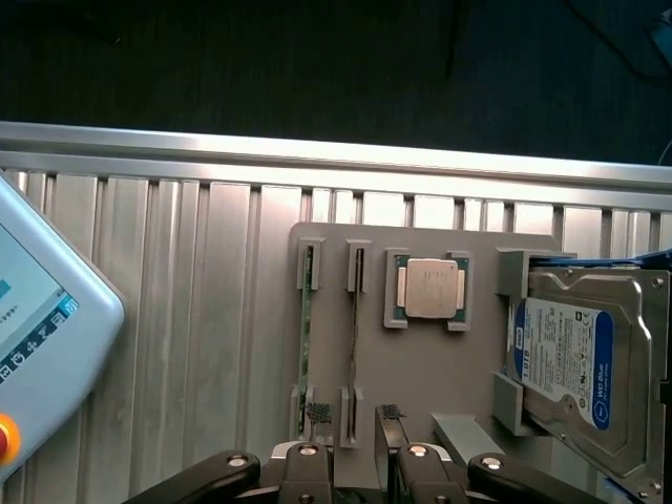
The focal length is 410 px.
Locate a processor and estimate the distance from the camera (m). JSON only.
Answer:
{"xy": [431, 289], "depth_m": 0.301}

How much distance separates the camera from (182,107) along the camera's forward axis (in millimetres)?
1157

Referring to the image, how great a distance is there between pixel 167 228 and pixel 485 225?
0.816 feet

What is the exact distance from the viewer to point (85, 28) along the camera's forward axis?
3.793 feet

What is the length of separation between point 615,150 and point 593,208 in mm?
1108

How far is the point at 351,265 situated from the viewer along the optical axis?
294 mm

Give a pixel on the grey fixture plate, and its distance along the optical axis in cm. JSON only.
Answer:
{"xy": [420, 369], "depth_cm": 31.3}

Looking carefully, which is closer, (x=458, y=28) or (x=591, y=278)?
(x=591, y=278)

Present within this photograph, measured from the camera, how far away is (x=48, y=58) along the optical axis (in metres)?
1.149

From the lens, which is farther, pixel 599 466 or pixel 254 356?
pixel 254 356

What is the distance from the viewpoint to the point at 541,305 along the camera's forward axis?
26.4 centimetres

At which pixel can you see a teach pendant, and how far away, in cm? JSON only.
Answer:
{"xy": [41, 337], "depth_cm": 27.8}

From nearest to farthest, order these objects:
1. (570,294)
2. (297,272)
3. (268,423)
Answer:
(570,294) → (297,272) → (268,423)

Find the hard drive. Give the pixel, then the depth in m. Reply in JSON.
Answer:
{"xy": [572, 358], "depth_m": 0.228}

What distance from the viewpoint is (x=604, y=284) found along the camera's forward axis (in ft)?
0.676

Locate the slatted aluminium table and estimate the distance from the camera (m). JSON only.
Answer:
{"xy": [190, 315], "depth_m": 0.319}

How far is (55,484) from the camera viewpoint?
0.315 metres

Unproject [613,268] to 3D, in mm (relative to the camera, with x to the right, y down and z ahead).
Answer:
(140, 6, 206)

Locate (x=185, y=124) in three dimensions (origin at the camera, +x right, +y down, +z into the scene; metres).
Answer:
(-0.420, -0.372, 1.155)

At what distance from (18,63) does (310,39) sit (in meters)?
0.819

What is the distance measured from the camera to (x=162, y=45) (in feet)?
3.817

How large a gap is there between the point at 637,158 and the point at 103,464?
1.470 meters
